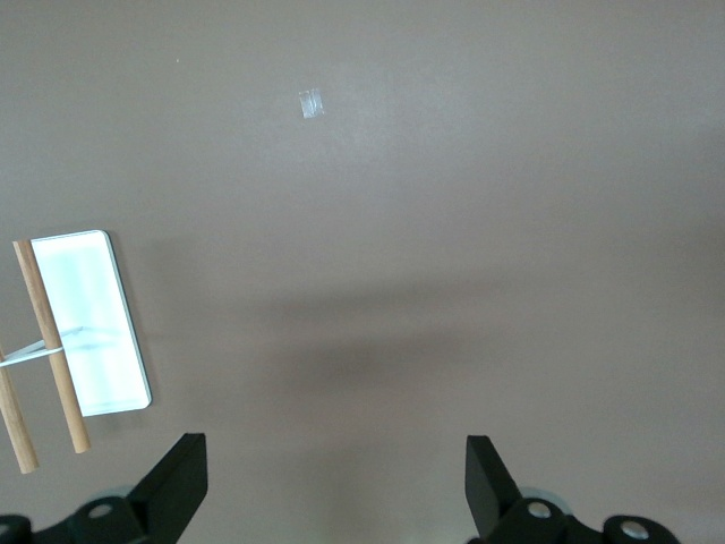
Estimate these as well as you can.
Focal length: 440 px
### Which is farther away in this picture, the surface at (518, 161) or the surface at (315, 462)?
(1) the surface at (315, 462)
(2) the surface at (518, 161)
1

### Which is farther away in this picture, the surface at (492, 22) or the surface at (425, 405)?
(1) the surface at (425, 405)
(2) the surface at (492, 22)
1

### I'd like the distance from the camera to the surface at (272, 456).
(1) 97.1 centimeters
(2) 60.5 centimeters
2

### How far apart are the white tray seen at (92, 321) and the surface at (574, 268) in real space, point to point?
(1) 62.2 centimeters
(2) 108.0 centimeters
1

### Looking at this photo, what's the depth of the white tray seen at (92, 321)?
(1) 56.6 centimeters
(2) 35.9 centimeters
1

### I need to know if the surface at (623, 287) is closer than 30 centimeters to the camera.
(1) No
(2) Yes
1

